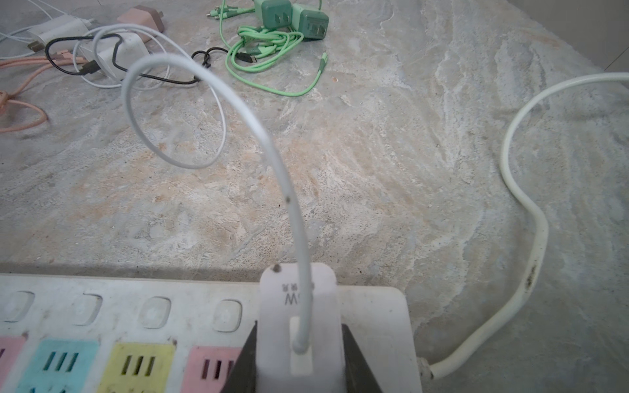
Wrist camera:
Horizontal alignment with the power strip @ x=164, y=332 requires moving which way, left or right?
To reach the power strip @ x=164, y=332, the hand has to go left.

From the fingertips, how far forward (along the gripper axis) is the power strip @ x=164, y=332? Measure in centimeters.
The forward distance from the fingertips along the approach axis to the power strip @ x=164, y=332 is 2.0 cm.

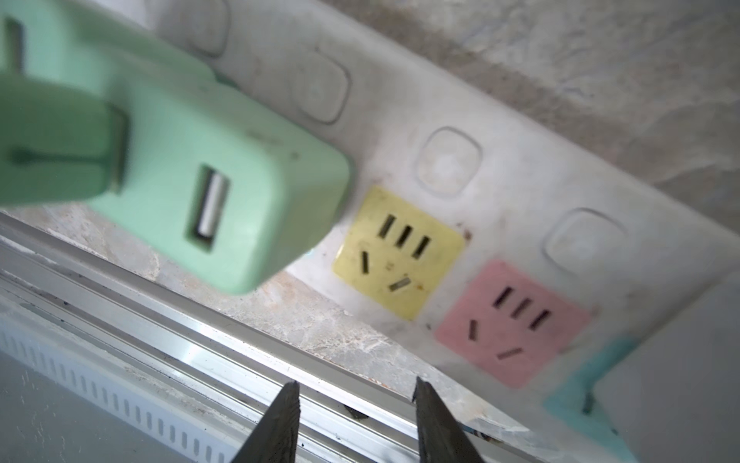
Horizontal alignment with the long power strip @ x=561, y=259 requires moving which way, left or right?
To reach the long power strip @ x=561, y=259, the hand has to go right.

